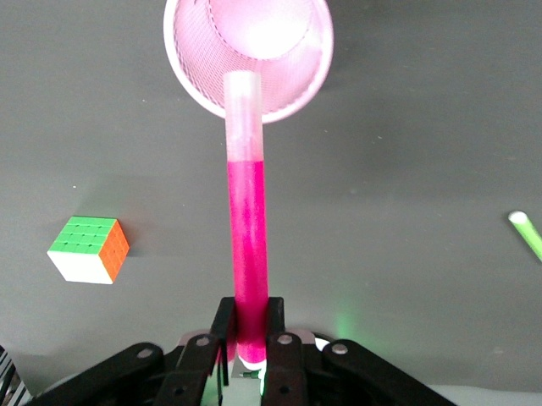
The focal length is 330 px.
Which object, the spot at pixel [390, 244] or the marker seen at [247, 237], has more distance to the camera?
The spot at pixel [390, 244], by depth.
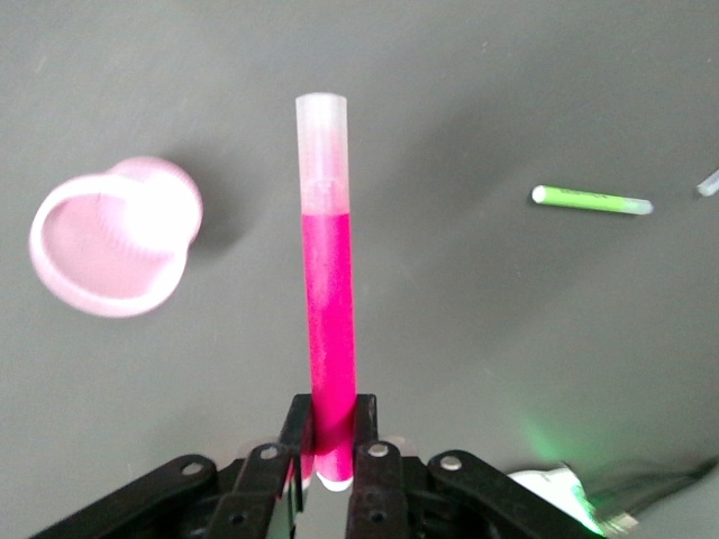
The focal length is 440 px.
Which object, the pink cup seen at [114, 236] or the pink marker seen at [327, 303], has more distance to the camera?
The pink cup, by depth.
